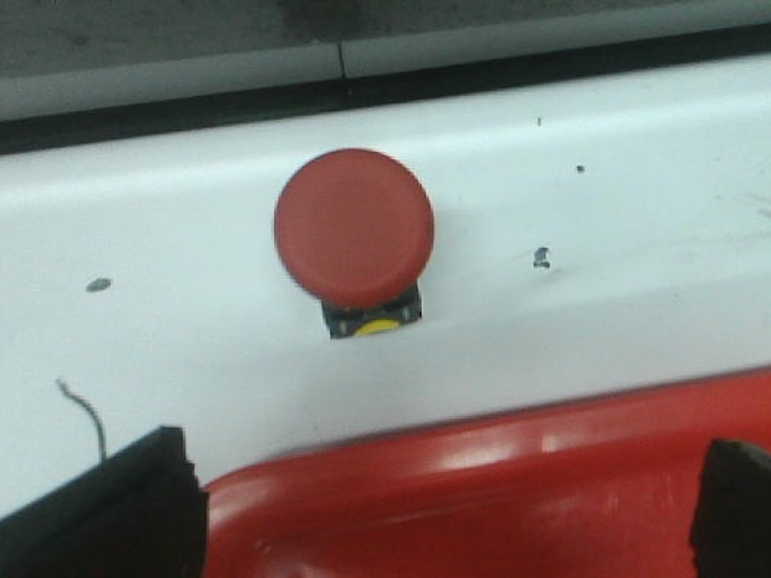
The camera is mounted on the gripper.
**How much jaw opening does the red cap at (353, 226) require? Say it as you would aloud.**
Four centimetres

